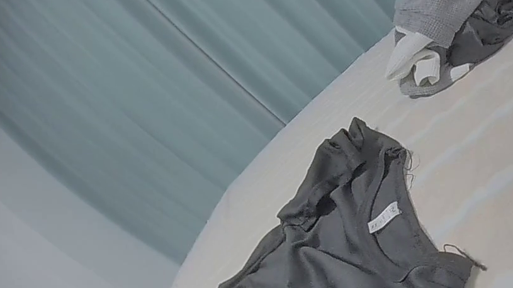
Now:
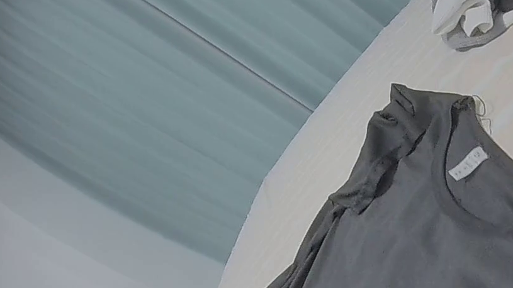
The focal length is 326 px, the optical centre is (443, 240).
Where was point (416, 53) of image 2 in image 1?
[378, 90]
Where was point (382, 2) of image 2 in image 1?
[367, 27]
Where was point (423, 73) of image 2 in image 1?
[378, 112]
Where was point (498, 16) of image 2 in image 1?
[447, 69]
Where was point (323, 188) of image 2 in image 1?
[273, 211]
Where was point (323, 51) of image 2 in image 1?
[304, 68]
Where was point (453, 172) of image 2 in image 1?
[372, 223]
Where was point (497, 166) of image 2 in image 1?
[405, 223]
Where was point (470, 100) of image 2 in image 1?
[402, 151]
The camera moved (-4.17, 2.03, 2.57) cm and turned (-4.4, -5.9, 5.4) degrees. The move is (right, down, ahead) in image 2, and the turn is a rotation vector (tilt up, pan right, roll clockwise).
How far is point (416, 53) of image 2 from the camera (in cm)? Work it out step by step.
In image 1: (378, 90)
Lens distortion: too large to triangulate
Estimated depth ≈ 52.6 cm
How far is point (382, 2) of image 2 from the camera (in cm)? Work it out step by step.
In image 1: (367, 27)
Lens distortion: too large to triangulate
Estimated depth ≈ 127.4 cm
